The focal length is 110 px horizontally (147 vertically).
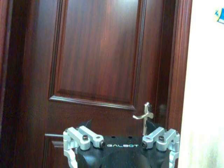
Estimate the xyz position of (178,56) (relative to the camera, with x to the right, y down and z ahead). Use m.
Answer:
(0.318, -0.102, 0.556)

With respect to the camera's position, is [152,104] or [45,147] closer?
[45,147]

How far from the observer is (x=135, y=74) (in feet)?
2.09

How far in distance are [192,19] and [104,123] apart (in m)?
0.62

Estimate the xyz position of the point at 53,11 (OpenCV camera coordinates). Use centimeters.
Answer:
(-29.5, -26.8, 55.1)

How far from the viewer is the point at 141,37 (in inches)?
25.33

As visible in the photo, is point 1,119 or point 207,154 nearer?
point 1,119

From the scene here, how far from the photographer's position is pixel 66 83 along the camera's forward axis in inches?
22.34

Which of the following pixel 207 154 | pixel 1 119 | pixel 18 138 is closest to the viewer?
pixel 1 119

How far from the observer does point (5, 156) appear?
47.1 centimetres

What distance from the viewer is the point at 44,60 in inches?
21.43

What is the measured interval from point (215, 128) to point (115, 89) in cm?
57.1

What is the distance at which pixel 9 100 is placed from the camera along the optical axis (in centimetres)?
45.6

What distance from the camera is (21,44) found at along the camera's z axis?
1.620ft

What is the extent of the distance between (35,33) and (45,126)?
33.4cm

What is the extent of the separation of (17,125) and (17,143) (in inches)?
2.46

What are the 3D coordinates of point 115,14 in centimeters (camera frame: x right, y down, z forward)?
(1.2, -28.5, 61.7)

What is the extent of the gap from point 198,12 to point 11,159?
1.05 m

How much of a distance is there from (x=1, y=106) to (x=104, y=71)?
43.1 centimetres

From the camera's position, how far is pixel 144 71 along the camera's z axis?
2.124 ft

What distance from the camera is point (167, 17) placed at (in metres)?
0.63

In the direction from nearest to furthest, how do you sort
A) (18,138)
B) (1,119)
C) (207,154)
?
(1,119) → (18,138) → (207,154)
